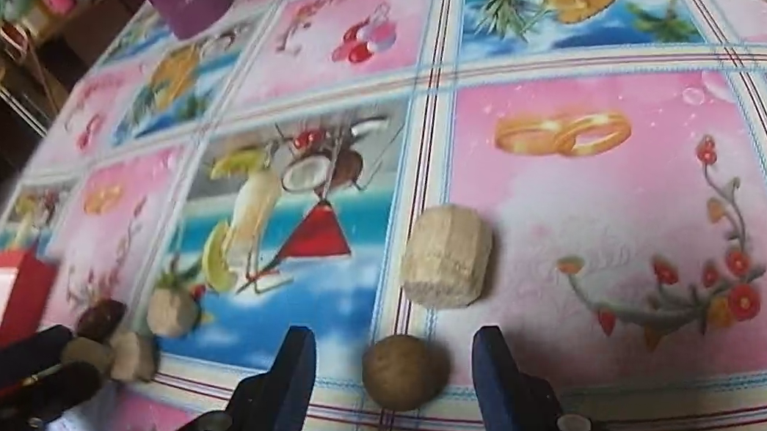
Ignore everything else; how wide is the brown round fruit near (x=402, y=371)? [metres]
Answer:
0.03 metres.
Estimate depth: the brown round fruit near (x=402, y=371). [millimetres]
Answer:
125 millimetres.
